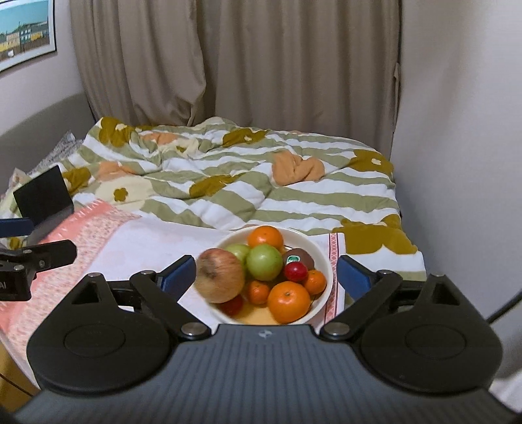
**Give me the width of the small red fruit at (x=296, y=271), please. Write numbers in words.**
Three centimetres

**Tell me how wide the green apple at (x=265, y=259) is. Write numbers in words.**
Five centimetres

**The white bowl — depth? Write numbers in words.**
Forty-two centimetres

